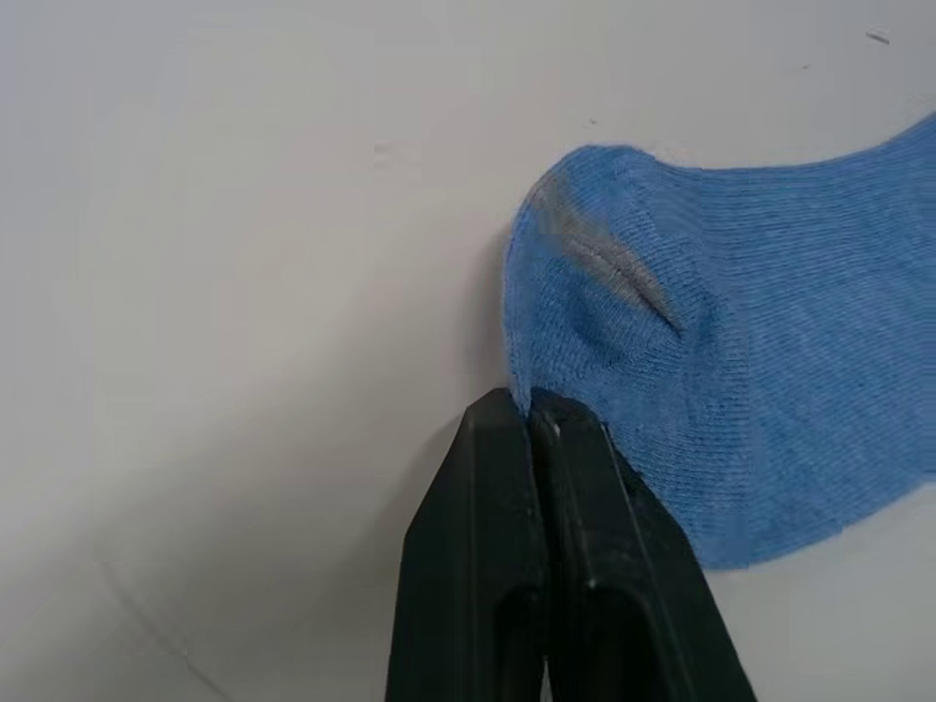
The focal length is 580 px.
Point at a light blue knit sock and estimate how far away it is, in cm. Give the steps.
Pixel: (736, 315)
Edge pixels: (715, 170), (750, 562)
Size in the image = sqrt((750 - 715)**2 + (562 - 170)**2) = 394 px
Physical size ~ 7.9 cm
Distance = focal length * physical size / size in the image = 580 * 7.9 / 394 = 11.6 cm
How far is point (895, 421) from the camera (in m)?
0.118
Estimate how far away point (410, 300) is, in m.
0.106
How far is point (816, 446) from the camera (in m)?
0.111
